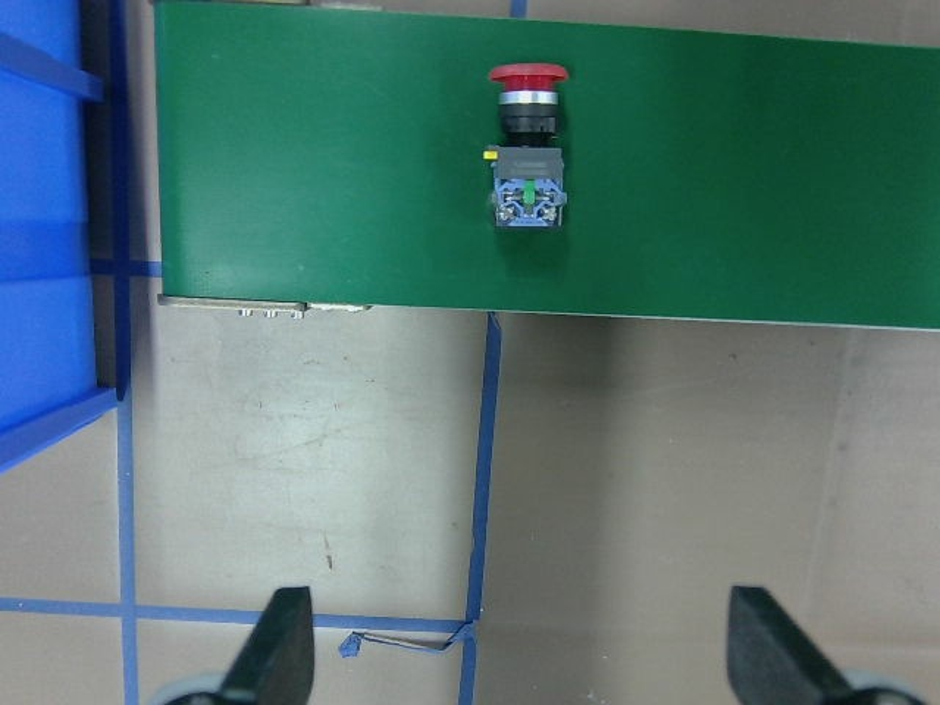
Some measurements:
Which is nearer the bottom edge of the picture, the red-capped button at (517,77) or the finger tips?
the finger tips
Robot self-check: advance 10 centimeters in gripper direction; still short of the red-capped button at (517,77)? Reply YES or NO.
YES
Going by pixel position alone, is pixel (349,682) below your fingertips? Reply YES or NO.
YES
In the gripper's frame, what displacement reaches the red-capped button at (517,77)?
right by 0.8 centimeters; up by 17.7 centimeters; forward by 20.8 centimeters
